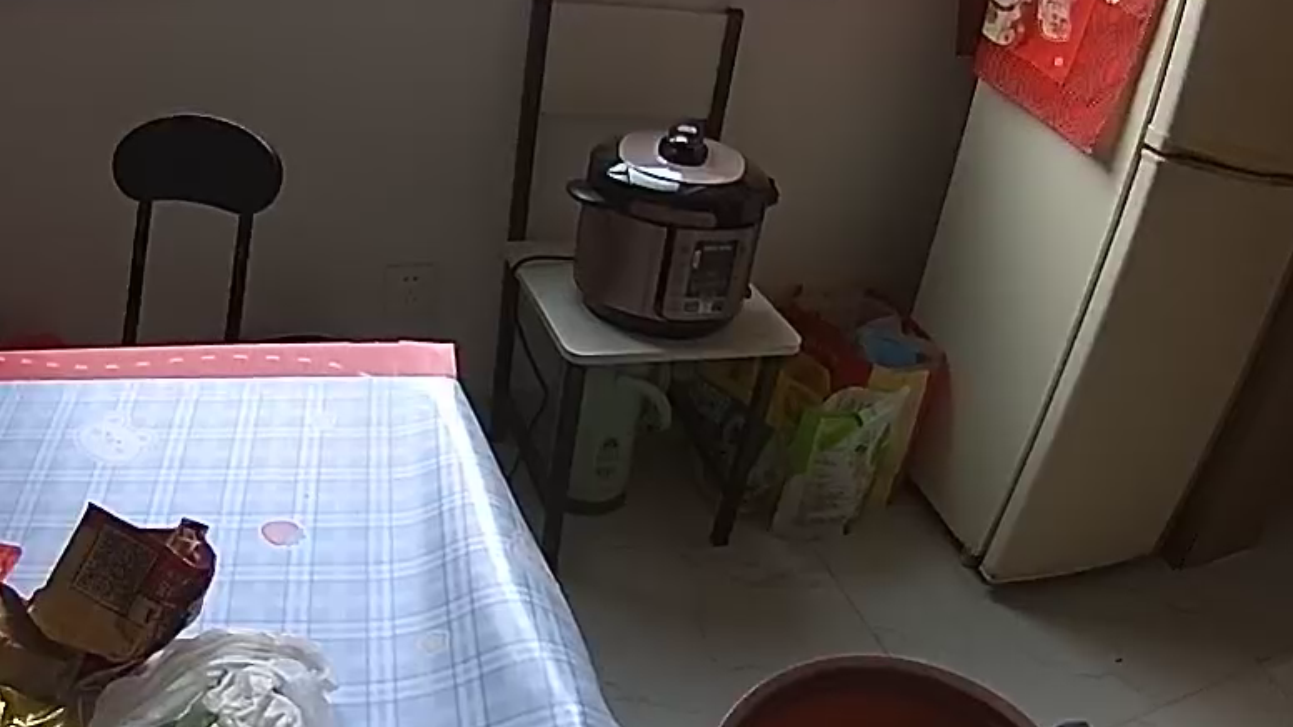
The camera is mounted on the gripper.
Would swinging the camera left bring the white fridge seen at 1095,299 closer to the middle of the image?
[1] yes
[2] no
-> 2
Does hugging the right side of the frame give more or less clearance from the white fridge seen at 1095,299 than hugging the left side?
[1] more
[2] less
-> 2
